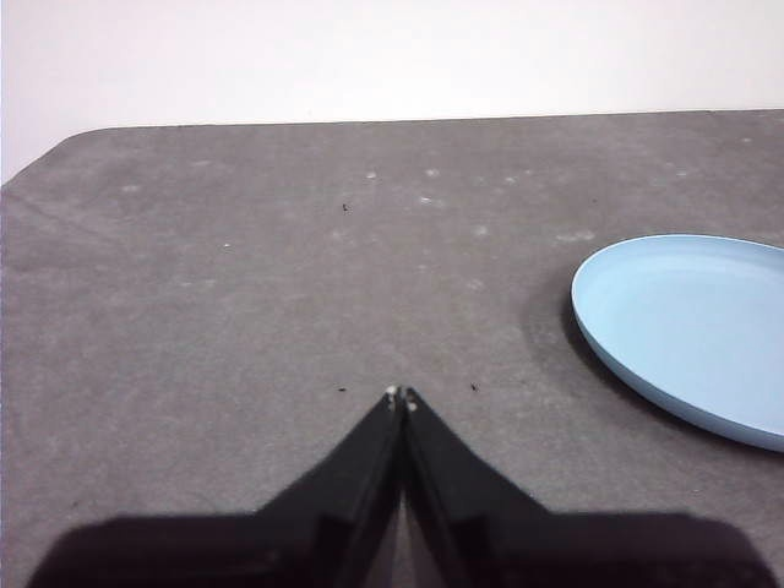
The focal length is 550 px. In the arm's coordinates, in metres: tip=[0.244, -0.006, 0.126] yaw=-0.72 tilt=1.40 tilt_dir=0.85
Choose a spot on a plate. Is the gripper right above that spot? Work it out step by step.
Plate: at (685, 324)
Going straight down, the gripper lands: below the picture
Gap right in the picture ≈ 0.178 m
Gap up in the picture ≈ 0.202 m
Picture right, in the arm's axes = (cos(yaw), sin(yaw)) = (cos(-0.72), sin(-0.72)) = (0.752, -0.659)
Picture up, in the arm's axes = (-sin(yaw), cos(yaw)) = (0.659, 0.752)
Move = gap right × picture right + gap up × picture up = 0.178 × (0.752, -0.659) + 0.202 × (0.659, 0.752) = (0.267, 0.035) m
New position = tip + move = (0.244, -0.006) + (0.267, 0.035) = (0.511, 0.029) m
Length of the move = √(0.267² + 0.035²) = 0.269 m
Lined up (within 0.02 m)? 0.269 ≥ 0.02, so no
